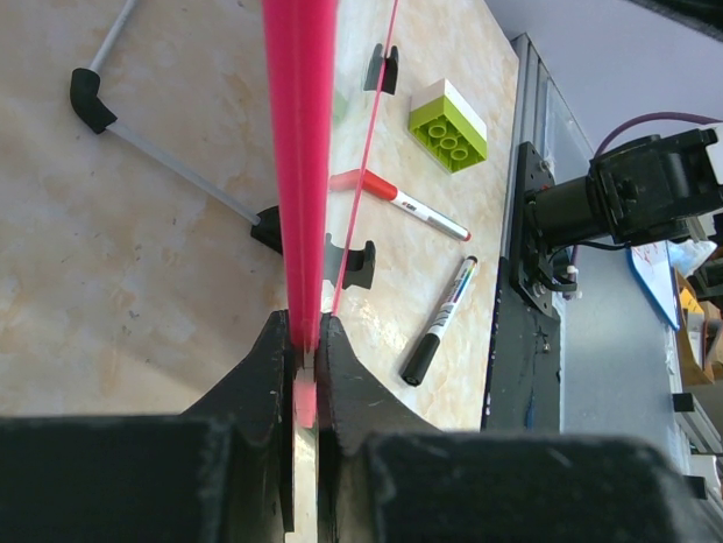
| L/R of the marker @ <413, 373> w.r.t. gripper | right |
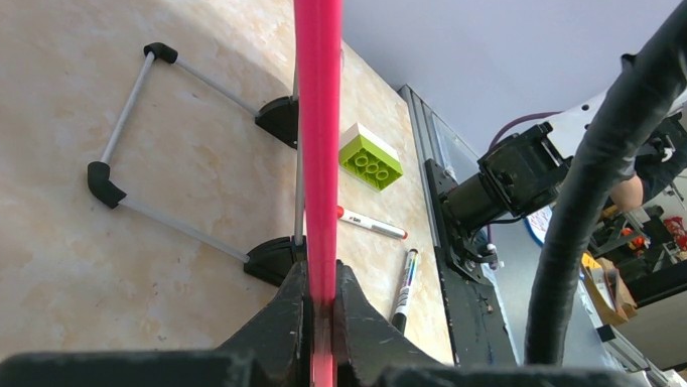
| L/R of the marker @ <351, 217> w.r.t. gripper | right |
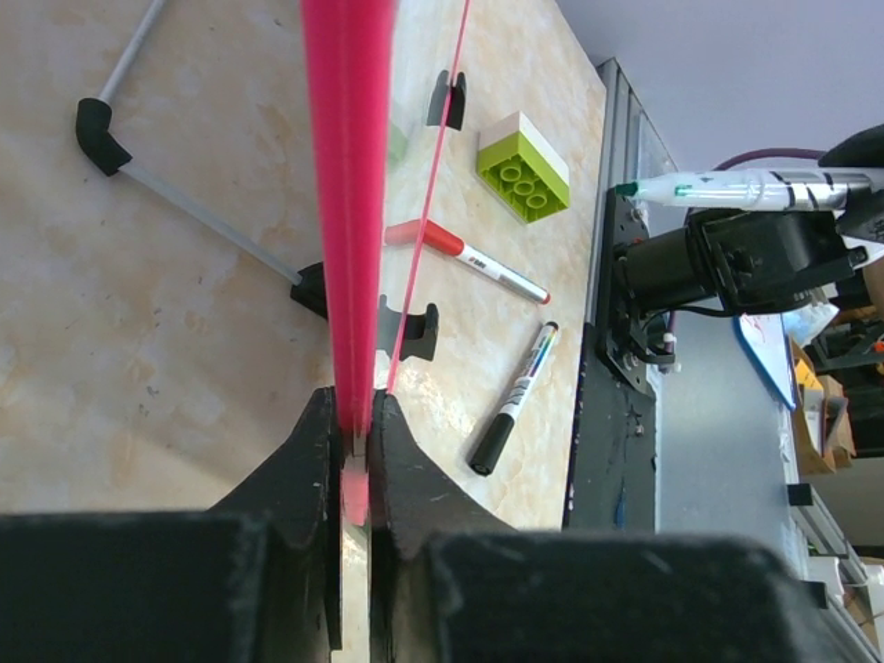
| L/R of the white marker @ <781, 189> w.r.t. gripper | right |
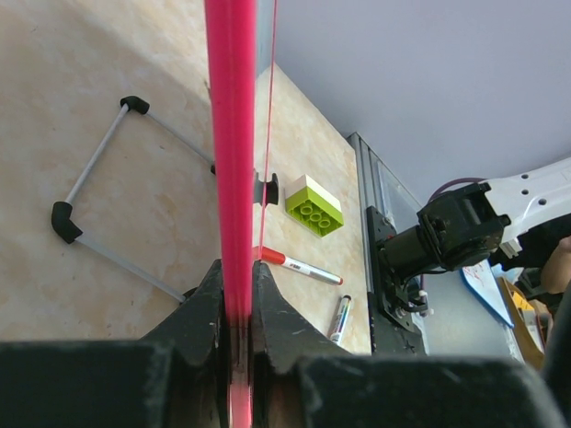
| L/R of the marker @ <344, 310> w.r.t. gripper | right |
